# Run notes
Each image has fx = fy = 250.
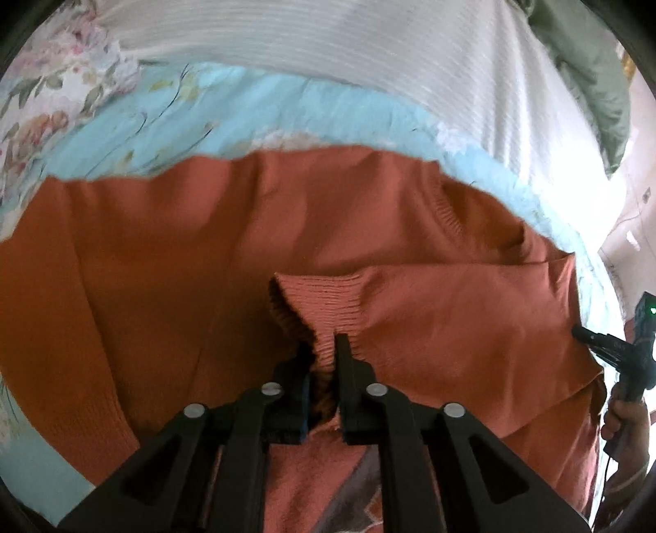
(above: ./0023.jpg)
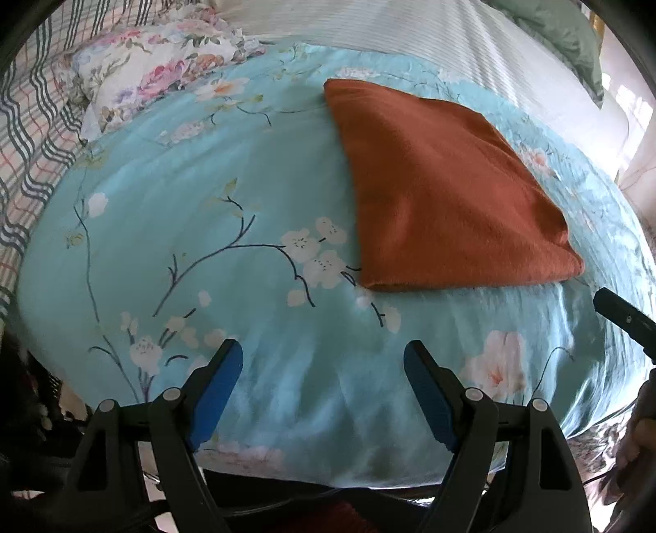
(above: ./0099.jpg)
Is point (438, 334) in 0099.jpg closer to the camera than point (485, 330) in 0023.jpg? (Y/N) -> Y
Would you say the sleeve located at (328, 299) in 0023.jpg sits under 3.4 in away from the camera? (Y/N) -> N
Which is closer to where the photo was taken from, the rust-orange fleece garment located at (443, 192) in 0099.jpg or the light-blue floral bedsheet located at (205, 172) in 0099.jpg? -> the rust-orange fleece garment
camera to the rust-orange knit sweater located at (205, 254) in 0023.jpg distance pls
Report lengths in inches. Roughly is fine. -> 5 in
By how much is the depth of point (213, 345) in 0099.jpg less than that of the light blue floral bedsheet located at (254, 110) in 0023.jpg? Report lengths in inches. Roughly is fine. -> 3 in
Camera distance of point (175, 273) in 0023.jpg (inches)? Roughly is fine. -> 5 in
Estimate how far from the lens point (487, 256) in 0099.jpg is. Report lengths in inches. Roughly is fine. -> 6 in
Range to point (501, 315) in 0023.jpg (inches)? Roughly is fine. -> 7 in
